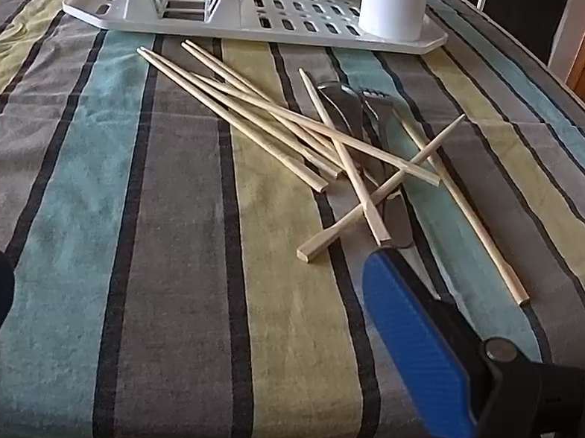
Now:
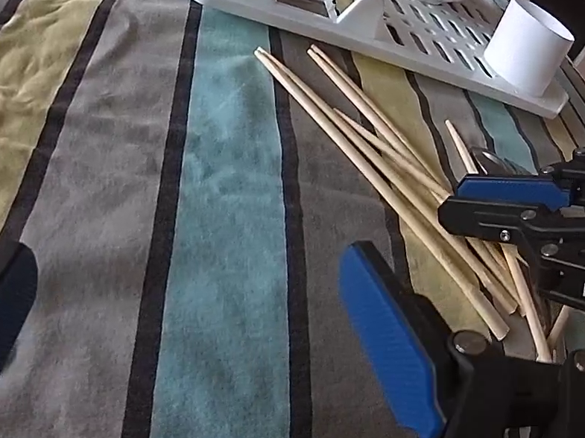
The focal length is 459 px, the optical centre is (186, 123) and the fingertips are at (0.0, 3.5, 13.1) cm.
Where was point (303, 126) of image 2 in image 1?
[163, 84]
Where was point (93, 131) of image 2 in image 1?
[24, 102]
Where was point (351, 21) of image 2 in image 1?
[217, 18]
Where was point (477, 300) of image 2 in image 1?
[298, 169]
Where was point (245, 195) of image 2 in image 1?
[113, 121]
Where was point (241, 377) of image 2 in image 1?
[93, 202]
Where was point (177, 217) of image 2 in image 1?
[67, 134]
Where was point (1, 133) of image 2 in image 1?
out of view
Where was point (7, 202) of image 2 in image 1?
out of view
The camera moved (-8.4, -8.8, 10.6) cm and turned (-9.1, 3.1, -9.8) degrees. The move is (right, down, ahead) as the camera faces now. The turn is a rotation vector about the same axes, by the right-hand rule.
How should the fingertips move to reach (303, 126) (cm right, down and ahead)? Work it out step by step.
Same point in image 1: (163, 84)
Lens distortion: small
Without the rotation = (163, 84) rotated by (9.1, -3.1, 9.8) degrees = (151, 3)
Parallax in x = 151 - 303 = -152 px
Pixels from centre = 151 - 186 = -35 px
Depth = (focal length * move right - pixels from centre * move ahead) / parallax = (459 * (-8.4) - (-35) * 10.6) / (-152) = (-3855.6 - (-371)) / (-152) = -3484.6 / (-152) = 22.9 cm
Right of the camera = (x - centre x) * depth / focal length = (303 - 186) * 22.9 / 459 = 5.8 cm
Down from the camera = (y - centre y) * depth / focal length = (126 - 123) * 22.9 / 459 = 0.1 cm
From the fingertips = (right, down, depth) - fingertips = (5.8, 0.1, 22.9) - (0.0, 3.5, 13.1) = (5.8, -3.4, 9.8) cm
Is that point where the fingertips would close? no
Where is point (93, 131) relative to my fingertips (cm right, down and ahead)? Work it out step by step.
Same point in image 1: (24, 102)
Lens distortion: small
Without the rotation = (24, 102) rotated by (9.1, -3.1, 9.8) degrees = (4, -4)
Parallax in y = -4 - 131 = -135 px
Pixels from centre = -4 - 123 = -127 px
Depth = (focal length * move down - pixels from centre * move ahead) / parallax = (459 * (-8.8) - (-127) * 10.6) / (-135) = (-4039.2 - (-1346.2)) / (-135) = -2693 / (-135) = 19.9 cm
Right of the camera = (x - centre x) * depth / focal length = (93 - 186) * 19.9 / 459 = -4.0 cm
Down from the camera = (y - centre y) * depth / focal length = (131 - 123) * 19.9 / 459 = 0.3 cm
From the fingertips = (right, down, depth) - fingertips = (-4.0, 0.3, 19.9) - (0.0, 3.5, 13.1) = (-4.0, -3.2, 6.8) cm
Is that point where the fingertips would close? no
